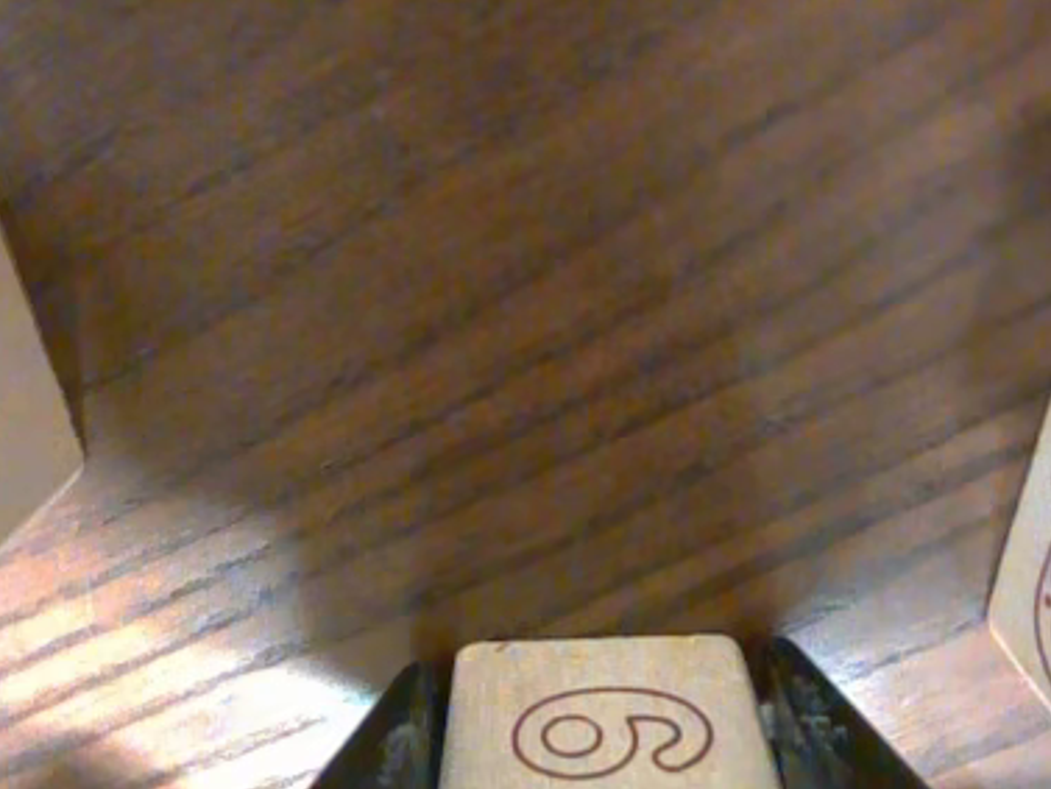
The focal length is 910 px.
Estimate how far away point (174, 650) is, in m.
0.094
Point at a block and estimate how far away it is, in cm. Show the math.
Location: (609, 782)
Edges: (441, 770), (773, 770)
Apparent size = 773 - 441 = 332 px
True size ≈ 2.9 cm
Distance = focal length × true size / apparent size = 910 × 2.9 / 332 = 7.9 cm
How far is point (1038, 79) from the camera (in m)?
0.076
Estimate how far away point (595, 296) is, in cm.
8.2
